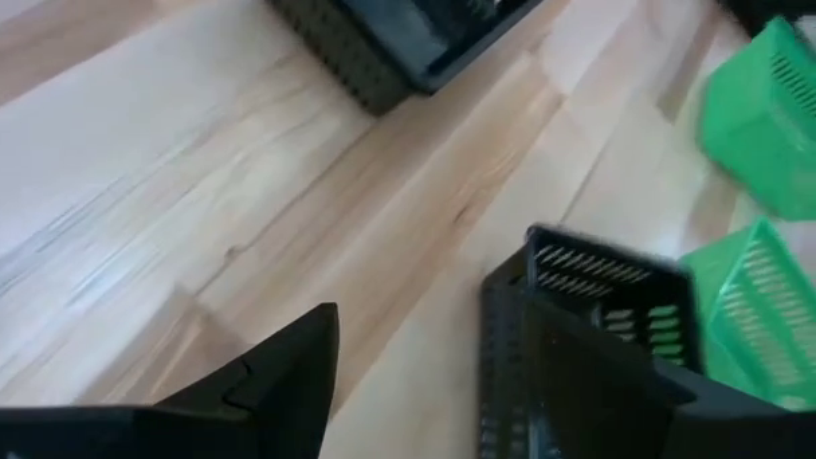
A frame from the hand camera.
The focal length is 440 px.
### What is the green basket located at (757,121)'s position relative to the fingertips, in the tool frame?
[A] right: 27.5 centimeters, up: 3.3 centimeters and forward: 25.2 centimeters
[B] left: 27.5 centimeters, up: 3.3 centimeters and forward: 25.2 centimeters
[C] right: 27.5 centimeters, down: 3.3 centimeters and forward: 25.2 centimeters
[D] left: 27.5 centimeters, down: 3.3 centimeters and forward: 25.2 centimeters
[A]

